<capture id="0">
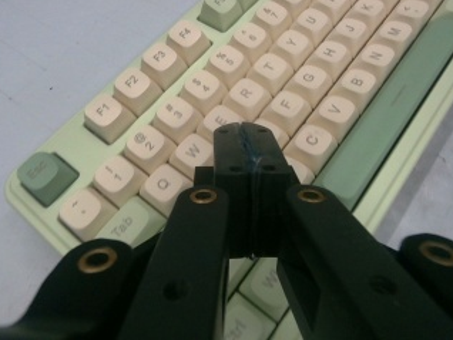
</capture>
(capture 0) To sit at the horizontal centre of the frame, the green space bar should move left.
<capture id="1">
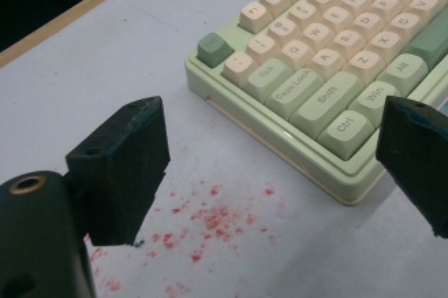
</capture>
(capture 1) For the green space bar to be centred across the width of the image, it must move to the left.
